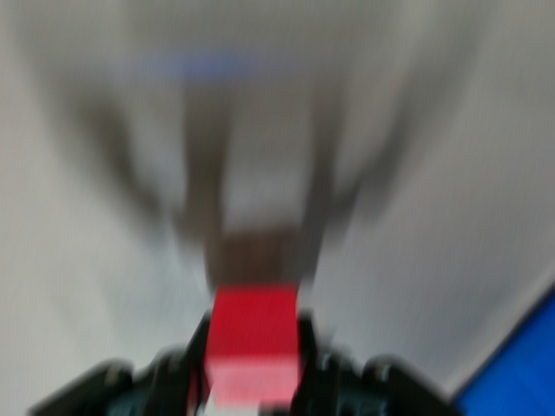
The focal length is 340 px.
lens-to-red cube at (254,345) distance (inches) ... 4.9
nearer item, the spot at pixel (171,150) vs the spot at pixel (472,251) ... spot at pixel (171,150)
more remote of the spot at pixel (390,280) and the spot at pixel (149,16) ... spot at pixel (390,280)
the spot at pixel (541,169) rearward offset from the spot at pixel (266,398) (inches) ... 1.0
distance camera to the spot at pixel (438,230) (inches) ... 6.7
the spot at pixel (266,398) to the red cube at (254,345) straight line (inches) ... 1.0
